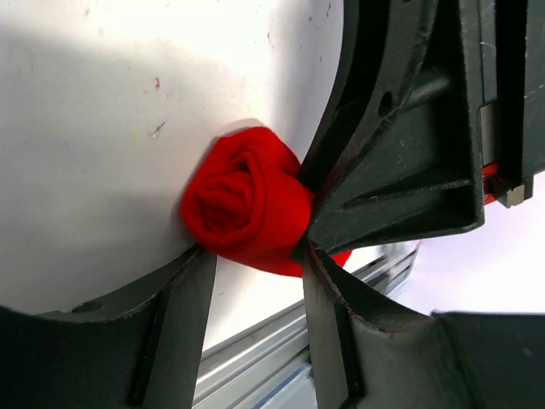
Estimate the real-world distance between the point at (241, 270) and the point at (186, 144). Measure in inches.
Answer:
My estimate is 3.2 inches.
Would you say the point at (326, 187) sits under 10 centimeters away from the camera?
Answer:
no
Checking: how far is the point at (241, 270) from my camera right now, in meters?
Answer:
Roughly 0.181 meters.
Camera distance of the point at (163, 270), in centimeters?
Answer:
10.2 centimeters, roughly.
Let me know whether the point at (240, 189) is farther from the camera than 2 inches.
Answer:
yes
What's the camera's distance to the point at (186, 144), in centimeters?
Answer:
Estimated at 12.3 centimeters.
